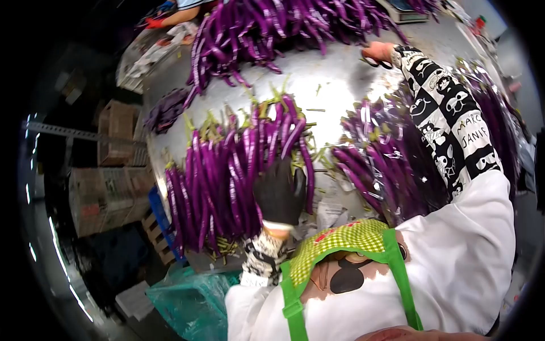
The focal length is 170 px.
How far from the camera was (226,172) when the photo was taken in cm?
46.4

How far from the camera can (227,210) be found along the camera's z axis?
1.523ft

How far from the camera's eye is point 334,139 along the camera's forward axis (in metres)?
0.488

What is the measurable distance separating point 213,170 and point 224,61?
0.350m

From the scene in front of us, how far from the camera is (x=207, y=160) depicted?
0.487 meters

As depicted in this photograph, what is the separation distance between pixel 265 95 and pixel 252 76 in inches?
3.66

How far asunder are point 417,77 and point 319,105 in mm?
315

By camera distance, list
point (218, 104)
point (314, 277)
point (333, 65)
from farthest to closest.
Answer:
point (218, 104)
point (333, 65)
point (314, 277)

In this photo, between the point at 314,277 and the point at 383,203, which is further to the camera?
the point at 383,203

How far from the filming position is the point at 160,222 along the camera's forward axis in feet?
3.473

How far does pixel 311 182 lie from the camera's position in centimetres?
47.8

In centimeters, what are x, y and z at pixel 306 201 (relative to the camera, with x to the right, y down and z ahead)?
(7.0, 8.1, 48.5)

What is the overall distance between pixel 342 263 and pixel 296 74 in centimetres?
53.4

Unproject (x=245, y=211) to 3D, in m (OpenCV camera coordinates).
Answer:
(-0.102, 0.107, 0.462)

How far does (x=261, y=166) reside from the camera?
1.619 ft

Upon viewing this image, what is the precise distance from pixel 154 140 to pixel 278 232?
2.267ft

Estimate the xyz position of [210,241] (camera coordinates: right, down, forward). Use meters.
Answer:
(-0.259, 0.246, 0.551)

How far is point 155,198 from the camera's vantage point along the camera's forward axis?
94.7cm

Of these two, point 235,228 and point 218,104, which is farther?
point 218,104

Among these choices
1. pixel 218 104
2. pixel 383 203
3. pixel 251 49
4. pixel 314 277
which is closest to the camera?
pixel 314 277

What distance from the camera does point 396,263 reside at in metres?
0.164

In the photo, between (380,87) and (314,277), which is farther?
(380,87)

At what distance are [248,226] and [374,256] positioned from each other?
351 millimetres
